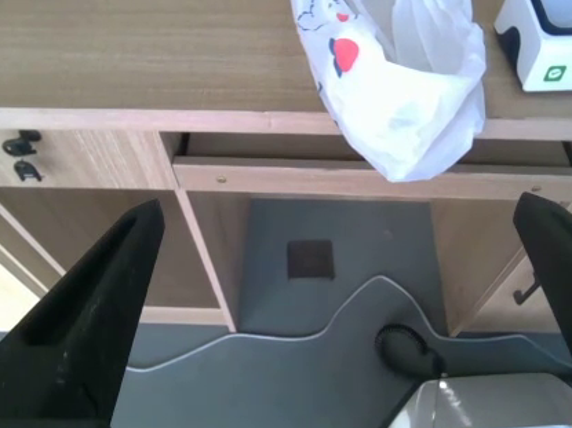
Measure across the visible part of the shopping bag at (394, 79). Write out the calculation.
Physical span ~ 14.3 cm
Edge pixels: (313, 79), (483, 79)
Span in the image = 483 - 313 = 170 px
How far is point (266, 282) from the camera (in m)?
1.107
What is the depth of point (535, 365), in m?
1.000
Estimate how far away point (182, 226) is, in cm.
104.9
